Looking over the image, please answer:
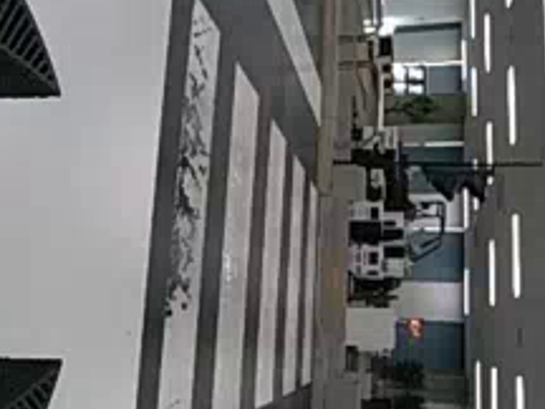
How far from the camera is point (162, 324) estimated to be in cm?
243.5

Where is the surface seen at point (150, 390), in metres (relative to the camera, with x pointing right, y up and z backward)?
(-0.530, -0.802, -2.317)

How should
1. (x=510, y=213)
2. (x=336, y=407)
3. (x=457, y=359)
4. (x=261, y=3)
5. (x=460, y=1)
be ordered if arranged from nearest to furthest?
(x=261, y=3), (x=336, y=407), (x=510, y=213), (x=460, y=1), (x=457, y=359)

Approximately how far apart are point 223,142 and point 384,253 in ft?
23.131

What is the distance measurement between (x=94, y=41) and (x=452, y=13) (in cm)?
1310.6

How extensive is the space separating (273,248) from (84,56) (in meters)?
3.979

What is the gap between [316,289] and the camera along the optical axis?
21.624 ft

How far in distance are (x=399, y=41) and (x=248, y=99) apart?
10223 mm

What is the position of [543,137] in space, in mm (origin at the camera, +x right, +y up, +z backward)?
(3298, 811, -6827)

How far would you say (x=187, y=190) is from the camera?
2.729m

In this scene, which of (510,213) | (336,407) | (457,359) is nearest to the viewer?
(336,407)

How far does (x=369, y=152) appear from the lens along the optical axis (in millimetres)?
7686

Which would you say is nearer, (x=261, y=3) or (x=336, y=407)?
(x=261, y=3)

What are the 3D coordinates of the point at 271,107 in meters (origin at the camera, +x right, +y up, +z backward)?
(-0.016, 0.772, -4.412)

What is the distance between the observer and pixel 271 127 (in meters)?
4.412

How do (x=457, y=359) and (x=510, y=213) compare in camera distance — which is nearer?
(x=510, y=213)

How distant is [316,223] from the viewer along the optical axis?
6579 millimetres

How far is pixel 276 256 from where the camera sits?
461.4cm

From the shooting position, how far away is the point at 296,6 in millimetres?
5398

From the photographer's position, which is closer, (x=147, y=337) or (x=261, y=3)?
(x=147, y=337)

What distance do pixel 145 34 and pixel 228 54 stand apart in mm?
2793

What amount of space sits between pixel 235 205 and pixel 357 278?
680.6cm

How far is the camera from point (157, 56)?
0.698 metres
